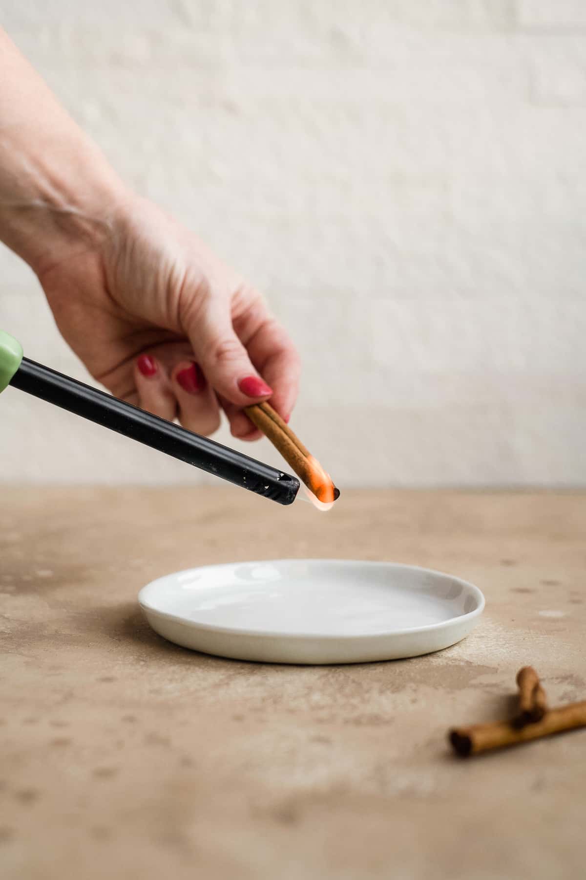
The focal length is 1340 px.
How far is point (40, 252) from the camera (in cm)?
82.9
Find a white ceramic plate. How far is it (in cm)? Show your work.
Location: (313, 611)
Endpoints: (141, 606), (479, 611)
Size in pixels = √((479 - 141)² + (611 - 606)²) = 338 px
Physical size ≈ 15.6 cm
Depth = focal length × physical size / size in pixels = 1340 × 15.6 / 338 = 61.8 cm
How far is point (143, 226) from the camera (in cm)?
79.8
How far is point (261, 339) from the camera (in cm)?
84.4
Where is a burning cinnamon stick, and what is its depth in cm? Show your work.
Location: (293, 451)
Endpoints: (254, 405), (334, 501)
Size in pixels = √((334 - 254)² + (501 - 405)²) = 125 px
Physical size ≈ 6.3 cm
Depth = focal length × physical size / size in pixels = 1340 × 6.3 / 125 = 67.5 cm
